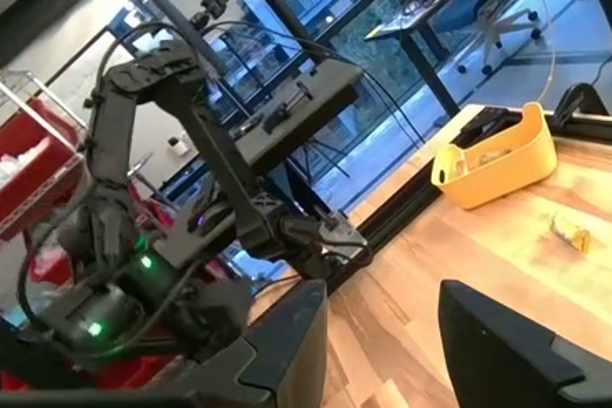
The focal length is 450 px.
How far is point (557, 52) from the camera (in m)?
2.769
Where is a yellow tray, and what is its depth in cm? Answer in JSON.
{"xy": [473, 179], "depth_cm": 56.1}
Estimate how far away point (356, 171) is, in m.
3.424
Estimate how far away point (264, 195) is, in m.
0.634
